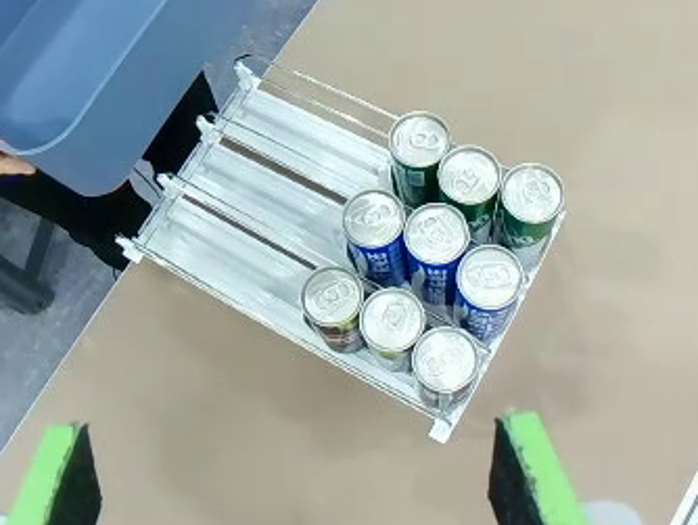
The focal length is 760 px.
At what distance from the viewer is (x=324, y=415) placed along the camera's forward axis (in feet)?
2.298

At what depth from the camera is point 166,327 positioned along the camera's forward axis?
743mm

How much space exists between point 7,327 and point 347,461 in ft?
4.404

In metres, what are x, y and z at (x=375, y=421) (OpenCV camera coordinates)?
(0.025, 0.149, 0.694)

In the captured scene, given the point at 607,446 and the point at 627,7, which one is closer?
the point at 607,446

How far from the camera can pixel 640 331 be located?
2.259 ft

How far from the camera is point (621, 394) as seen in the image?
0.674 metres

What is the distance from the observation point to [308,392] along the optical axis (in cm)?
70.9

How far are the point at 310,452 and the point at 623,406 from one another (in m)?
0.297

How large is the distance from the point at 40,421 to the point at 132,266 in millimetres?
191

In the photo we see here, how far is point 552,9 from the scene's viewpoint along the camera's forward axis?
2.622 feet

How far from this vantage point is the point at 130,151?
51.2 cm

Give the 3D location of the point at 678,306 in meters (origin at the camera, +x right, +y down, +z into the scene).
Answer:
(0.322, 0.047, 0.691)

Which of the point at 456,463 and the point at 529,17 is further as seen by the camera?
the point at 529,17

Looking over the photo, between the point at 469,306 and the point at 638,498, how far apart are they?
263 millimetres

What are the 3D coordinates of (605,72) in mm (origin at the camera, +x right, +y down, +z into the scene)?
(281, -202, 769)

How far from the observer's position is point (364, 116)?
2.574 feet

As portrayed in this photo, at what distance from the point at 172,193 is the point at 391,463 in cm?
35.8

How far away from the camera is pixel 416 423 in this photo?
690mm

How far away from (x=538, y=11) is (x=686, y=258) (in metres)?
0.320

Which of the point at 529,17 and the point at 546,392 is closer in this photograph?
the point at 546,392

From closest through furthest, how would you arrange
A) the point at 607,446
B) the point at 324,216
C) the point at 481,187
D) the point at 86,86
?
1. the point at 86,86
2. the point at 481,187
3. the point at 607,446
4. the point at 324,216

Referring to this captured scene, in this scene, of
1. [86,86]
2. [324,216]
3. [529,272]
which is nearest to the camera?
[86,86]
